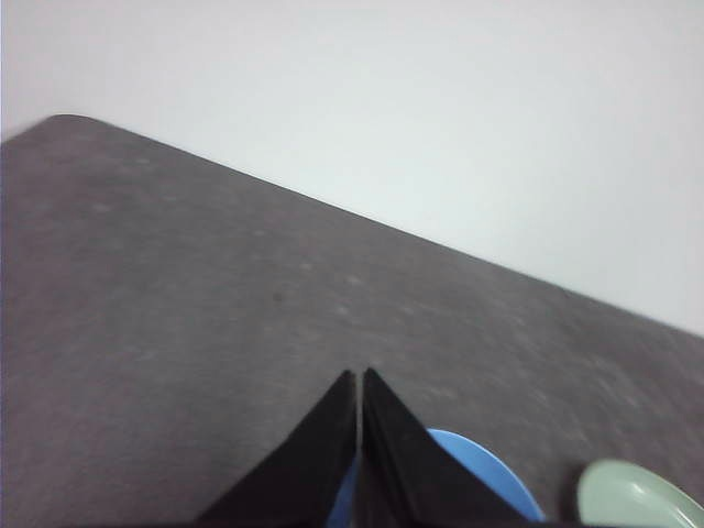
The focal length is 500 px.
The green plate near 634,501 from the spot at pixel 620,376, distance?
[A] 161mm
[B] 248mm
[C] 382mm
[B] 248mm
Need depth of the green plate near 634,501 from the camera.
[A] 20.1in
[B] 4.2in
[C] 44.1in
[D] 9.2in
[A] 20.1in
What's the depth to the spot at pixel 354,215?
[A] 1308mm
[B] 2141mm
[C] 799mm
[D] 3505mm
[C] 799mm
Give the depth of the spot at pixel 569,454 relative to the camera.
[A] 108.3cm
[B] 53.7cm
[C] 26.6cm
[B] 53.7cm
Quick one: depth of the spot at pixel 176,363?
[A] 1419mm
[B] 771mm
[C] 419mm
[C] 419mm
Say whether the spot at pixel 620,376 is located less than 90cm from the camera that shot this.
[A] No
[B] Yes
[B] Yes
